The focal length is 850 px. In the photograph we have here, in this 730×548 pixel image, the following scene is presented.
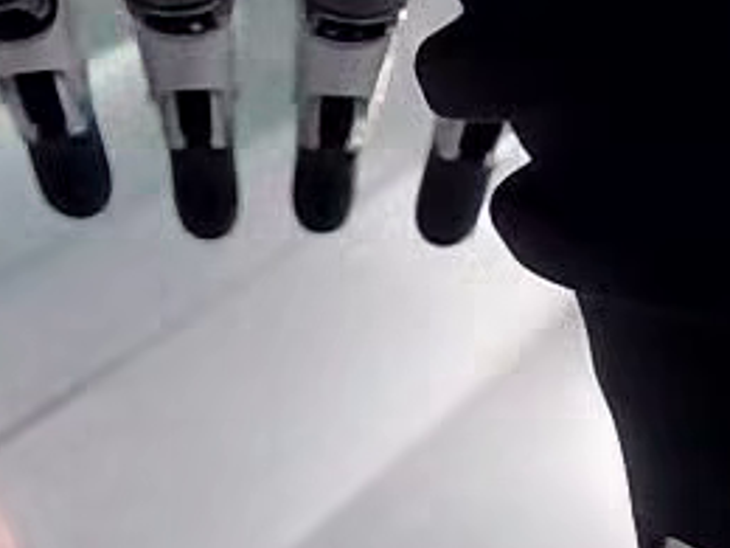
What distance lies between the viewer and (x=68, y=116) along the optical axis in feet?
0.483

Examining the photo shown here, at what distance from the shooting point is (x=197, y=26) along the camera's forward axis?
14.1 cm

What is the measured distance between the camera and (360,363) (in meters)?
1.347

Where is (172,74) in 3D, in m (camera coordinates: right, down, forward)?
(-0.037, -0.037, 0.165)

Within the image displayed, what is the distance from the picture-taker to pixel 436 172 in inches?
6.65

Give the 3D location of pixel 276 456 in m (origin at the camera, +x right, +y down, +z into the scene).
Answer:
(-0.137, 0.285, 1.284)

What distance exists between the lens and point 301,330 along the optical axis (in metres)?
1.155

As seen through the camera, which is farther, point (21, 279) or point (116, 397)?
point (116, 397)

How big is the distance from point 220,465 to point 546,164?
1.158m

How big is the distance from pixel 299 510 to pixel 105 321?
0.693m

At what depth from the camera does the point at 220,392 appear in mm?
1080

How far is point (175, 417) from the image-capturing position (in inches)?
40.75

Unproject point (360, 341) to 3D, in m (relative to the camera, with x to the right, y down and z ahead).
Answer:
(-0.007, 0.107, 1.308)

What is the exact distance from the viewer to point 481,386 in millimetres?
1681

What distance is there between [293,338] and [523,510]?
57.8 centimetres

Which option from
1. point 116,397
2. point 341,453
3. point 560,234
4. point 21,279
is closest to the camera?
point 560,234

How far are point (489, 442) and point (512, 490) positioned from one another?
0.337ft

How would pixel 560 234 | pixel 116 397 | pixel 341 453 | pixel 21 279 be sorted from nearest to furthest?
1. pixel 560 234
2. pixel 21 279
3. pixel 116 397
4. pixel 341 453

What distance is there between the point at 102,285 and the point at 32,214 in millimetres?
128

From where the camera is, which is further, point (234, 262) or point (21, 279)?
point (234, 262)

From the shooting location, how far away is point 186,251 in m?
0.897

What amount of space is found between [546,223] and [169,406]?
990mm
